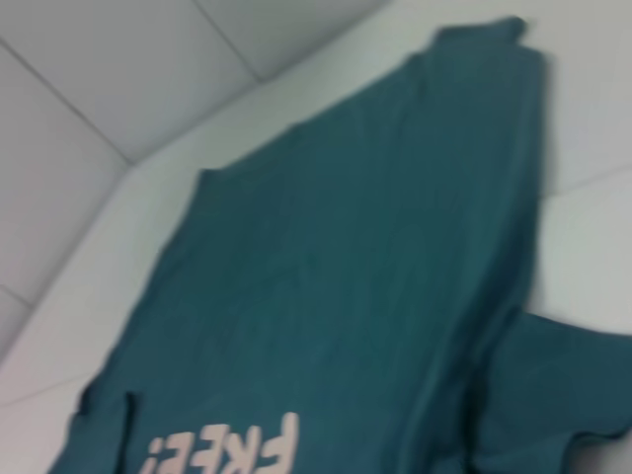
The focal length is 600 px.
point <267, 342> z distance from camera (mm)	519
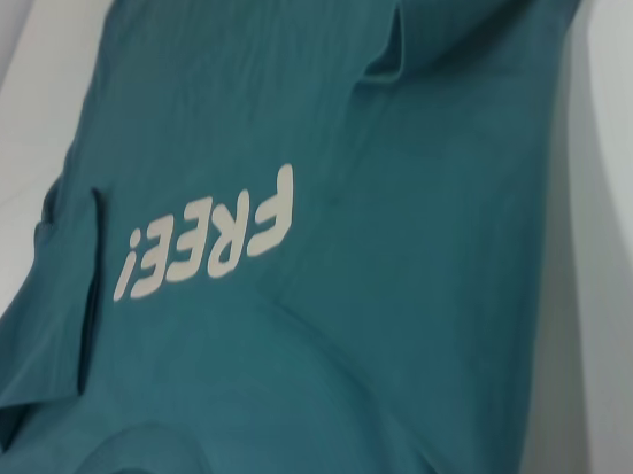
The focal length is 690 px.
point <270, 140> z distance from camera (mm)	409
